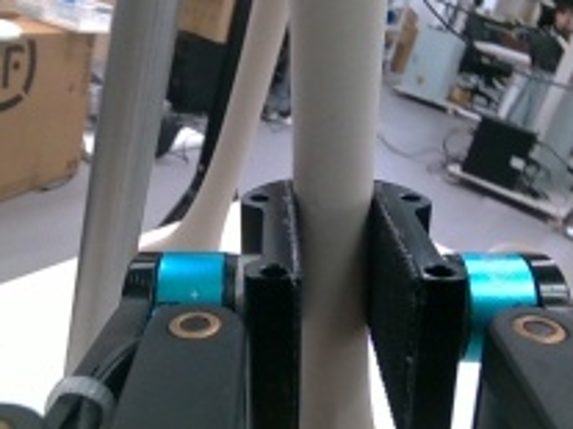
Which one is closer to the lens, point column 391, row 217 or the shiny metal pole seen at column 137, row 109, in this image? Point column 391, row 217
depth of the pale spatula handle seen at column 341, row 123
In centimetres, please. About 8.9 cm
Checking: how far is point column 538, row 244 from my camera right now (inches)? About 112.5 in
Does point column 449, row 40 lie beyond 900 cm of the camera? No
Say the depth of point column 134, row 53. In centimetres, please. About 17.0 cm
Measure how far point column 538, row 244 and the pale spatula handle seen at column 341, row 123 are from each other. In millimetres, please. About 3011 mm
